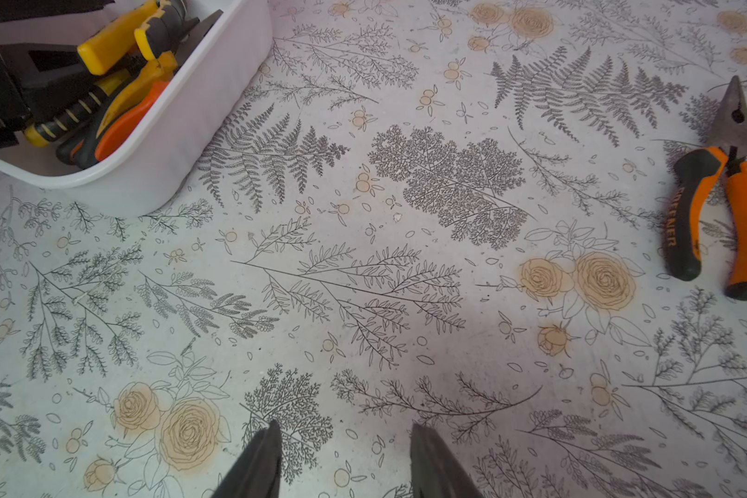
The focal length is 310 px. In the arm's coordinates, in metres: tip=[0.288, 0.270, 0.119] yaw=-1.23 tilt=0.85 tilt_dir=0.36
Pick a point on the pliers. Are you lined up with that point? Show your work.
Pliers: pixel (698, 168)
Going straight down, the gripper lands at: (346, 430)
Gap right in the image ≈ 0.241 m
Gap up in the image ≈ 0.156 m
Image right, in the arm's axes = (cos(yaw), sin(yaw)) = (cos(-1.23), sin(-1.23)) = (0.334, -0.942)
Image up, in the arm's axes = (-sin(yaw), cos(yaw)) = (0.942, 0.334)
Move = gap right * image right + gap up * image up = 0.241 * (0.334, -0.942) + 0.156 * (0.942, 0.334) = (0.227, -0.175) m
Goal = tip + move = (0.288, 0.270) + (0.227, -0.175) = (0.515, 0.095) m
Distance to move = sqrt(0.227^2 + (-0.175)^2) = 0.287 m
Lined up (within 0.02 m)? 0.287 >= 0.02, so no
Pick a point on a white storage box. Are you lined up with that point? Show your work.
White storage box: pixel (127, 186)
Going straight down, the gripper lands at: (346, 430)
Gap right in the image ≈ -0.149 m
Gap up in the image ≈ 0.140 m
Image right, in the arm's axes = (cos(yaw), sin(yaw)) = (cos(-1.23), sin(-1.23)) = (0.334, -0.942)
Image up, in the arm's axes = (-sin(yaw), cos(yaw)) = (0.942, 0.334)
Move = gap right * image right + gap up * image up = -0.149 * (0.334, -0.942) + 0.140 * (0.942, 0.334) = (0.082, 0.187) m
Goal = tip + move = (0.288, 0.270) + (0.082, 0.187) = (0.370, 0.457) m
Distance to move = sqrt(0.082^2 + 0.187^2) = 0.204 m
Lined up (within 0.02 m)? 0.204 >= 0.02, so no
